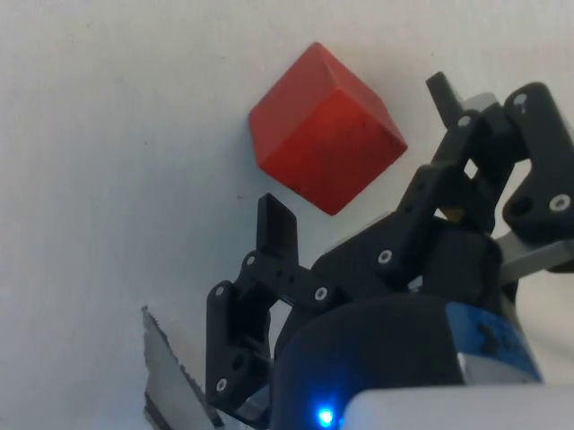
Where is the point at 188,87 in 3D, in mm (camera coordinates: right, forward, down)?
(-48, 262, -66)

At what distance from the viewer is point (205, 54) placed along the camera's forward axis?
25.3cm

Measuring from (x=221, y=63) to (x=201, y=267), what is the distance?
0.428ft

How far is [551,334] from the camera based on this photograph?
43.4 cm

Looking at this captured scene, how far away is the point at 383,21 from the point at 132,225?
171mm

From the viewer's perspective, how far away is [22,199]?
11.29 inches

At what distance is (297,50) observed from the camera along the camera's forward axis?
0.26 m

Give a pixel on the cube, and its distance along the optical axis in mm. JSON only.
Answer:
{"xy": [325, 127], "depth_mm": 228}

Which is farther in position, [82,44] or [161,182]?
[161,182]

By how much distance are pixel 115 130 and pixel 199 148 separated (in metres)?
0.04

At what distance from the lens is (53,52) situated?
0.797ft

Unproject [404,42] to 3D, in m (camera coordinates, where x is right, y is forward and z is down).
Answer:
(0.056, 0.264, -0.088)

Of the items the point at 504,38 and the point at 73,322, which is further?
the point at 73,322

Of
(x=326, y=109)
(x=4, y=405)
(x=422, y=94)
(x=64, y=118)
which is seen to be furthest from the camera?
(x=4, y=405)

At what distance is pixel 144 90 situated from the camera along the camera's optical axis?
0.26m

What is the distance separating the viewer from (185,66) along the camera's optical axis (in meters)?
0.26

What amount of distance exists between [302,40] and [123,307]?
19.9 centimetres

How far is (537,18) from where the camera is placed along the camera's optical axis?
266 mm
